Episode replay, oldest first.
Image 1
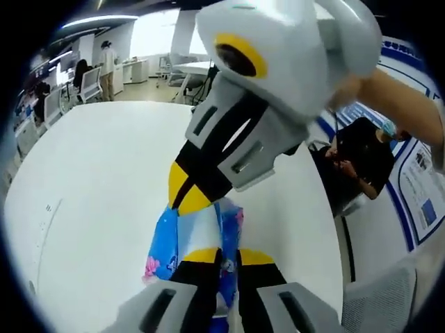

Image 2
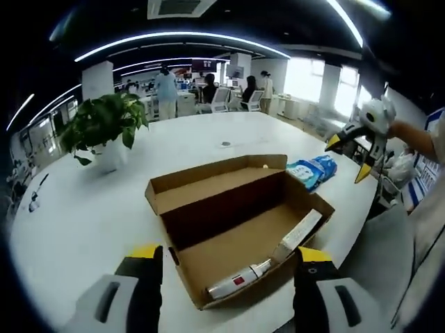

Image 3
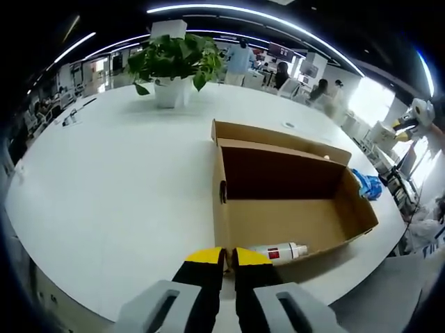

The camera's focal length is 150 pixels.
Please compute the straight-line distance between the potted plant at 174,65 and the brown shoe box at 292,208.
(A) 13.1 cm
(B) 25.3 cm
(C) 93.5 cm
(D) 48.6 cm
D

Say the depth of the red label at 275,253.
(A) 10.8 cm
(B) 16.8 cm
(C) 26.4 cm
B

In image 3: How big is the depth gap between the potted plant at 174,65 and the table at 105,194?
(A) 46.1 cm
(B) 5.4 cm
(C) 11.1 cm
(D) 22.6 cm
C

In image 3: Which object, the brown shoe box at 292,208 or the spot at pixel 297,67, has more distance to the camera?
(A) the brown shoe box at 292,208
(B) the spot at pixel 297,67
B

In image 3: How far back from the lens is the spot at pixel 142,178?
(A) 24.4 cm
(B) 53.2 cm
A

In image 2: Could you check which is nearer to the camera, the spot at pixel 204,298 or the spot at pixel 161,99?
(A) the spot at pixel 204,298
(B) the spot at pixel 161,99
A

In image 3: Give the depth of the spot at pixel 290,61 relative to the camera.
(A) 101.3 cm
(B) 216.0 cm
B

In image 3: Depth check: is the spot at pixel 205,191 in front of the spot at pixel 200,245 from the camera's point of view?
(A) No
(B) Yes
A

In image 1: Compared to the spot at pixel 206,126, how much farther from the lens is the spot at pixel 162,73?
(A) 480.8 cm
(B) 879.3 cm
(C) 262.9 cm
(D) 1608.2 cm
C

